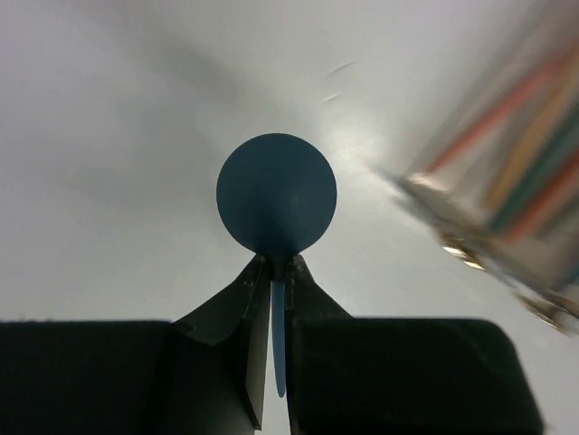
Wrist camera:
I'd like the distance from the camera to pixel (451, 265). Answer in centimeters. 25.7 cm
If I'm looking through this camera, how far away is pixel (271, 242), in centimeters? 12.4 cm
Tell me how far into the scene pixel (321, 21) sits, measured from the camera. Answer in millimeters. 199 mm
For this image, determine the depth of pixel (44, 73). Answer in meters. 0.201 m
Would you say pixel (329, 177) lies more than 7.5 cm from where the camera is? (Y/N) Y
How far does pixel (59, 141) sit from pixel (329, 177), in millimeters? 184 mm
